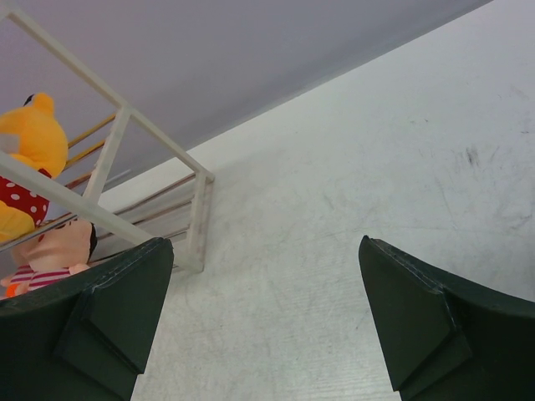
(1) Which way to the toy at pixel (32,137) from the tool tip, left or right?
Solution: Going by the photo, left.
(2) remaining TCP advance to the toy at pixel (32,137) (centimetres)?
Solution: Around 23.9 centimetres to go.
